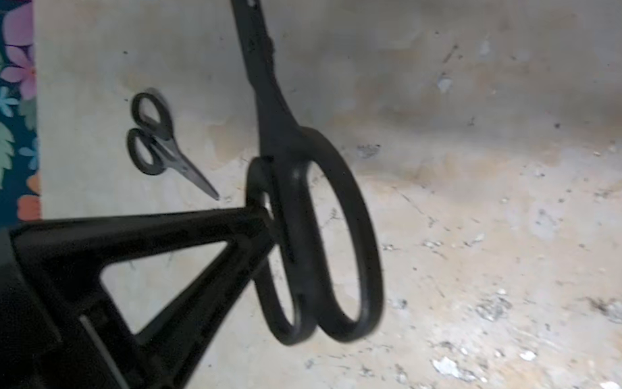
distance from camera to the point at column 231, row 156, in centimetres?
Approximately 31.2 centimetres.
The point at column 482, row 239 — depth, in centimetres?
About 20.2 centimetres from the camera.
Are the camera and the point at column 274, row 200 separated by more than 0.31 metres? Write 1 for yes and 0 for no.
0
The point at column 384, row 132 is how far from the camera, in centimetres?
23.2 centimetres.
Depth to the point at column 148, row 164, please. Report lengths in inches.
Maybe 15.0 inches.
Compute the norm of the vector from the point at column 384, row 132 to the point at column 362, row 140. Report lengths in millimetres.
Estimated: 14 millimetres.
